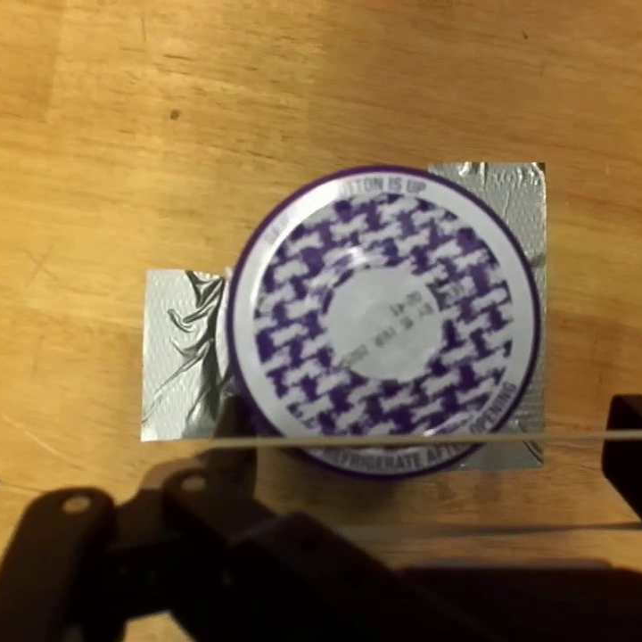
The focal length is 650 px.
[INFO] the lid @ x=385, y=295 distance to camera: 133 mm
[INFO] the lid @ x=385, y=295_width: 63 mm
